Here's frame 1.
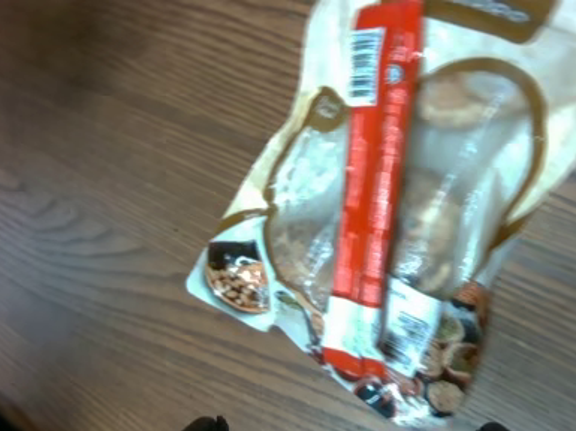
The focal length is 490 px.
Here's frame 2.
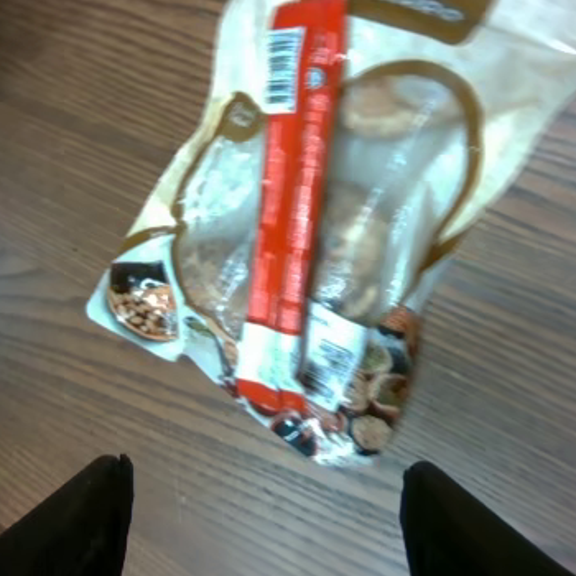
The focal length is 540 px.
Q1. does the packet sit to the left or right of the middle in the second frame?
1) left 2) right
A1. 2) right

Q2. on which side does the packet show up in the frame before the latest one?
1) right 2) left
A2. 1) right

